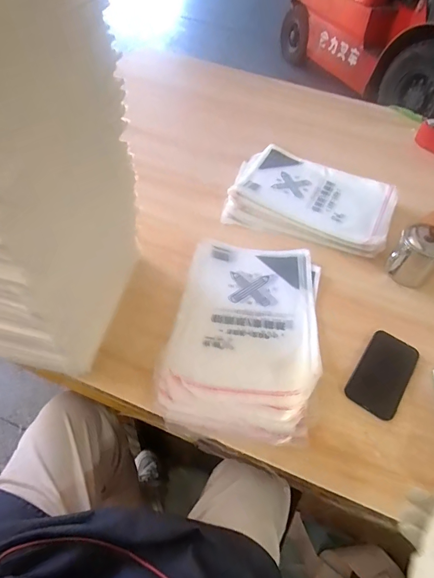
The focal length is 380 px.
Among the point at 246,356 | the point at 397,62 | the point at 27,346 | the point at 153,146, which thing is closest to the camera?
the point at 27,346

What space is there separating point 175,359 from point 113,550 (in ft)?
0.84

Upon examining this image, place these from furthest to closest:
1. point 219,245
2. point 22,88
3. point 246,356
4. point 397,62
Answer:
1. point 397,62
2. point 219,245
3. point 246,356
4. point 22,88

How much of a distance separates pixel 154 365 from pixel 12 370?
41.20 inches

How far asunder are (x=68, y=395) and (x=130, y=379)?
171 mm

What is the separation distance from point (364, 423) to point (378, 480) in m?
0.08

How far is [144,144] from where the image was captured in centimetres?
95.8

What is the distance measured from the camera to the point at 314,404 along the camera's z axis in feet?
1.83

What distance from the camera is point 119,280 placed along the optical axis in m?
0.62

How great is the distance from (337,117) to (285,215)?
45.4cm

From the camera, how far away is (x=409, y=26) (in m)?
2.12

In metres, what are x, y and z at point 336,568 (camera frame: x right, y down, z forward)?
(0.326, 0.763, 1.035)

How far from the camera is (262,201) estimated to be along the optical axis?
0.80 m

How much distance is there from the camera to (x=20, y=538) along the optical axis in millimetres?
469

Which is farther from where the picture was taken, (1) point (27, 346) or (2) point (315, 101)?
(2) point (315, 101)

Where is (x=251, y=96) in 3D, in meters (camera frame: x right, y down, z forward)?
(0.093, -0.526, 1.034)

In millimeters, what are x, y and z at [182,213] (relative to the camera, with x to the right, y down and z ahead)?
(-72, -158, 793)

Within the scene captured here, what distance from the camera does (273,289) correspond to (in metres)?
0.70

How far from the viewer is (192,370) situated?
576 mm

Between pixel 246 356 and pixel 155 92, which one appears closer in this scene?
pixel 246 356

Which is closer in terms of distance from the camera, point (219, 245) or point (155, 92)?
point (219, 245)

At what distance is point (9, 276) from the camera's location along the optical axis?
335 millimetres

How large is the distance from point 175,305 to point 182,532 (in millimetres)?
327
